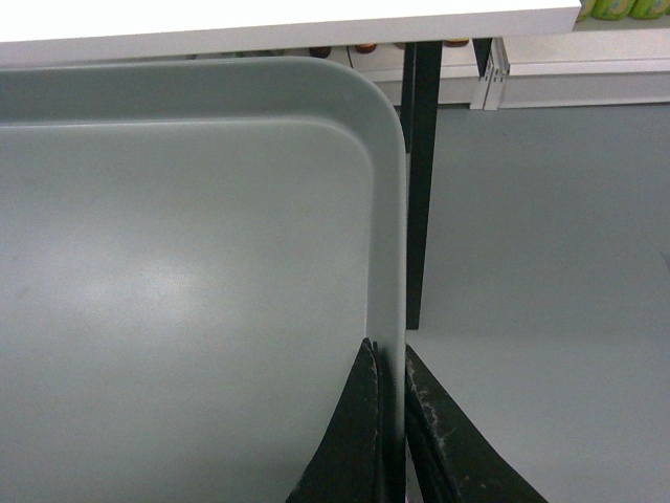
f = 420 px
Query: which one closer to camera, the black table leg at pixel column 418, row 178 or pixel column 232, row 165?
Result: pixel column 232, row 165
Query: Given 70 mm, is the tray at pixel column 179, row 283 nearer the camera than that? Reply YES or NO.
Result: NO
Query: Depth check: which is nearer the camera, pixel column 392, row 323 or pixel column 324, row 305?
Result: pixel column 392, row 323
Query: Pick the nearer of pixel column 45, row 455 and pixel column 147, row 181.
Result: pixel column 45, row 455
Query: How far does pixel column 176, row 428 lie from the point of view of this shot? Roughly is fine.
Result: 101 mm
